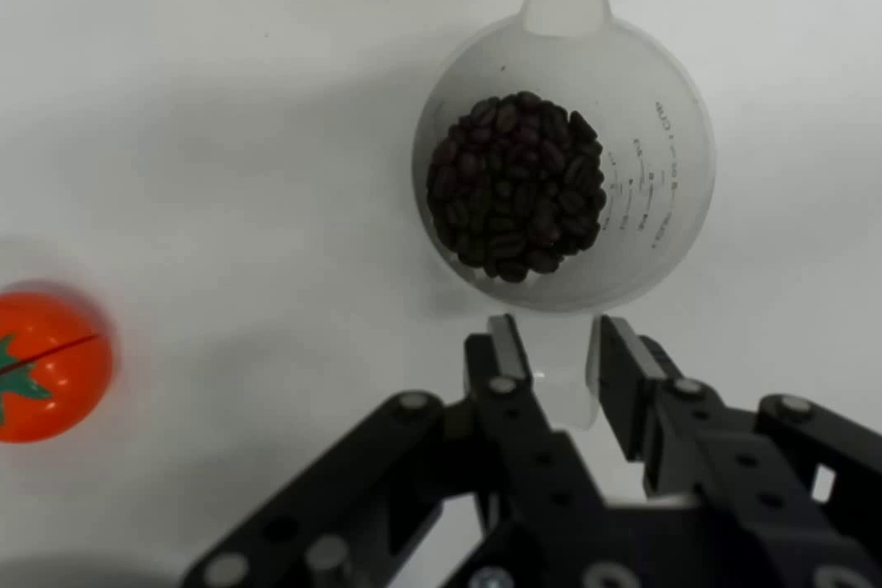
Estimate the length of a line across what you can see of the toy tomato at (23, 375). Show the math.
Real span ≈ 5.9 cm
Opposite edges: (23, 293), (23, 441)
Span in pixels = 441 − 293 = 148 px
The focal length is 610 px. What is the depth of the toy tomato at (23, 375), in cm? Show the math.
Distance = focal length × real span / span in pixels = 610 × 5.9 / 148 = 24.3 cm
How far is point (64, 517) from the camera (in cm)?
28.4
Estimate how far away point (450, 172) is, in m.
0.228
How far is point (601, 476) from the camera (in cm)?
28.2
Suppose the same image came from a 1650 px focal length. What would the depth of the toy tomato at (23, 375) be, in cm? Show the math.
Distance = focal length × real span / span in pixels = 1650 × 5.9 / 148 = 65.8 cm
